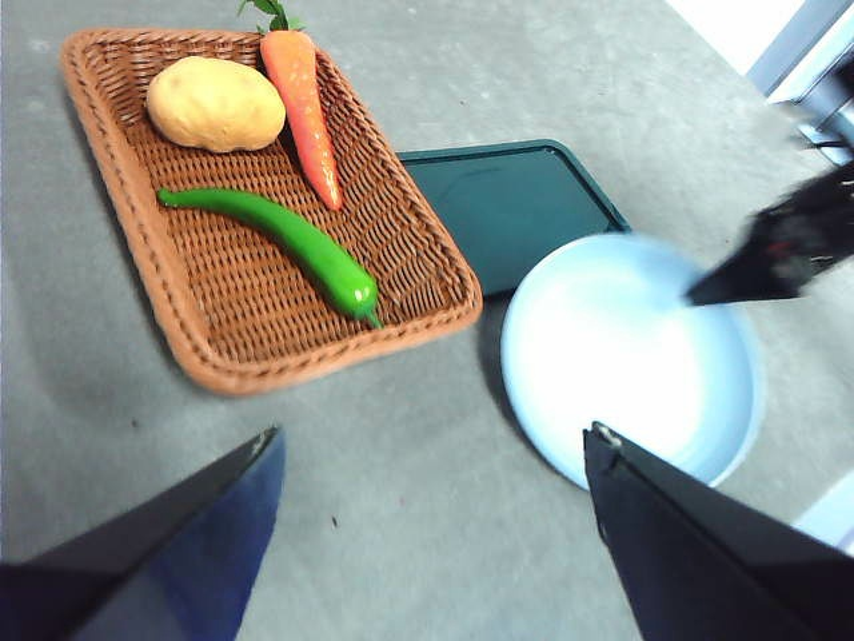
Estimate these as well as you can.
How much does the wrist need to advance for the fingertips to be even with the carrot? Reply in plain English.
The carrot: 368 millimetres.
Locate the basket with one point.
(148, 286)
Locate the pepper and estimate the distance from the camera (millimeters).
(282, 239), 414 millimetres
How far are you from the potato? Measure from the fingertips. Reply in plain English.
That's about 364 millimetres.
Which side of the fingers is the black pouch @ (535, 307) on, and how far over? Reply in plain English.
I don't see a black pouch.
